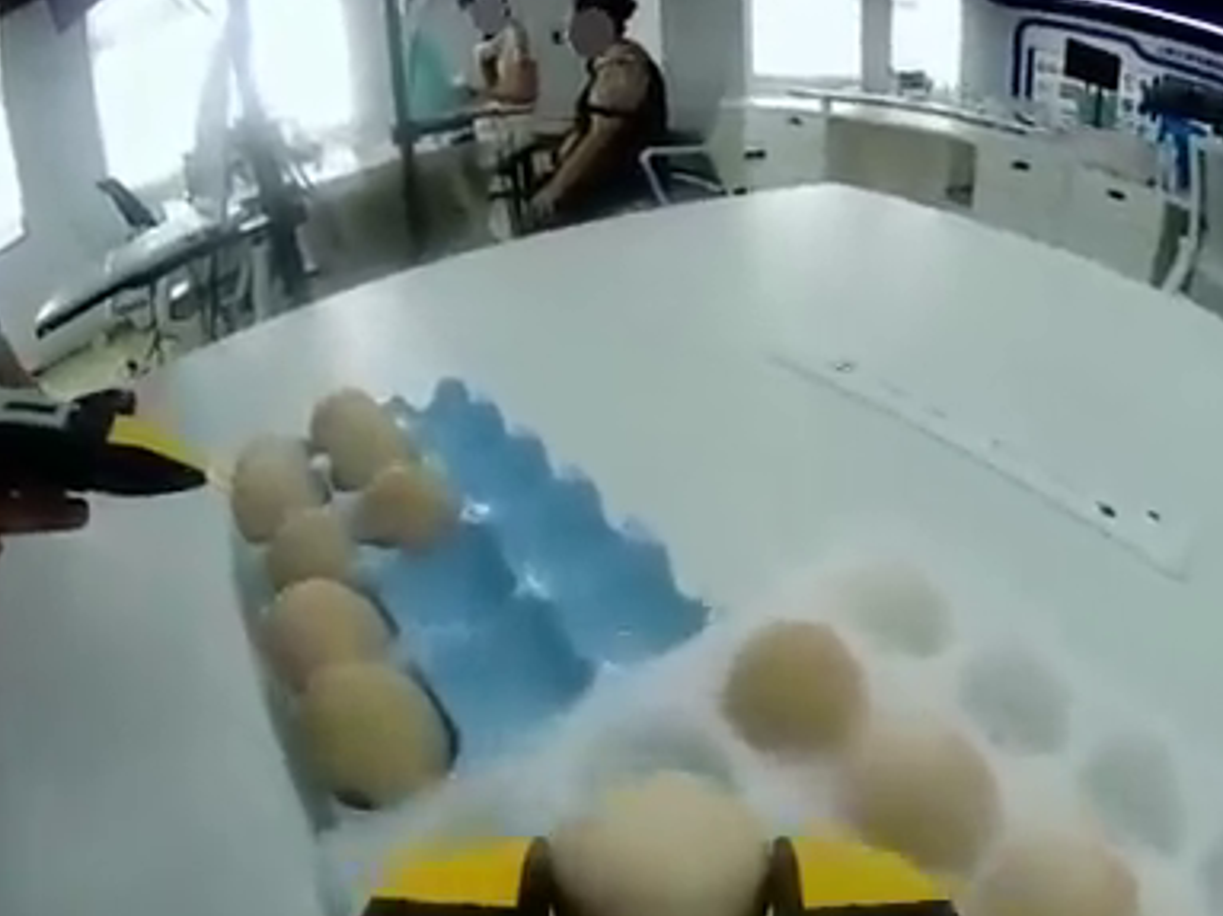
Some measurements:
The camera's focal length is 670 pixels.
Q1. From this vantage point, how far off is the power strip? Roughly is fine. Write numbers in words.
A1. Twelve inches.

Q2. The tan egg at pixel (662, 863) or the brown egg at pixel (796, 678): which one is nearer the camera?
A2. The tan egg.

